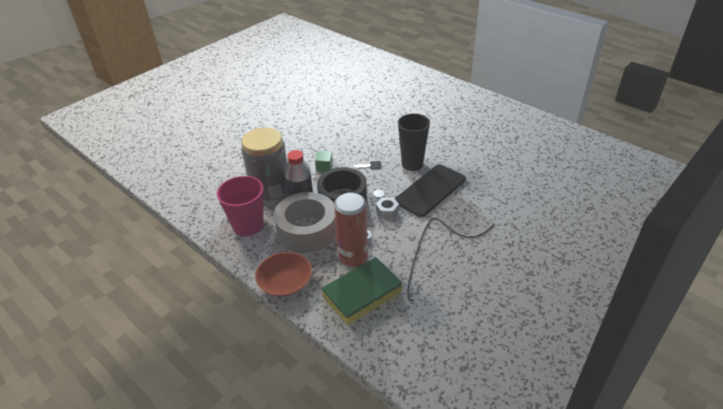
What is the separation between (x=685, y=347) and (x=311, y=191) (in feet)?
5.090

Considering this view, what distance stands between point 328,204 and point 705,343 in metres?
1.606

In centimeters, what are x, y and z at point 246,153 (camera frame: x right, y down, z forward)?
(-21.9, -9.7, 106.4)

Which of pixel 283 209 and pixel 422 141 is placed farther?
pixel 422 141

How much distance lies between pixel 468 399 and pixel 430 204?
0.410 meters

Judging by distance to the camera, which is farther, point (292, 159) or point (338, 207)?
point (292, 159)

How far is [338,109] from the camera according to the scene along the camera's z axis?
1.378m

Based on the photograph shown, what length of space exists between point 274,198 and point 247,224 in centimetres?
11.1

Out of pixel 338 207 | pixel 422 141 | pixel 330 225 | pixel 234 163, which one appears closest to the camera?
pixel 338 207

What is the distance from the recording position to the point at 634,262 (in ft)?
1.218

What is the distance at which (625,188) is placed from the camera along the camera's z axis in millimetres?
1120

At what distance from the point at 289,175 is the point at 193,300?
1.271 meters

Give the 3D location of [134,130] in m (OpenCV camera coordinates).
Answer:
(-0.546, -0.177, 1.337)

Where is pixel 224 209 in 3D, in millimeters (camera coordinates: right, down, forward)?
(-248, 8, 1008)

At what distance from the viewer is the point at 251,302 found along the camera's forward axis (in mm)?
2128

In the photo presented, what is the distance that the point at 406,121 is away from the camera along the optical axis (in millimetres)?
1159

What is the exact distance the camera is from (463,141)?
1.258 m

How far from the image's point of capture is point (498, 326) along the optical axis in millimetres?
883

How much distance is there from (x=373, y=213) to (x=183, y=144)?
1.652 feet

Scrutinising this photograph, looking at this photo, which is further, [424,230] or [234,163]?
[234,163]

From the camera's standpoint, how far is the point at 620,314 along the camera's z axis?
404 millimetres

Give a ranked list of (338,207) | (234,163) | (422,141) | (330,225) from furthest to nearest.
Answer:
(234,163), (422,141), (330,225), (338,207)

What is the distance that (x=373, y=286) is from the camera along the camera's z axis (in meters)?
0.919
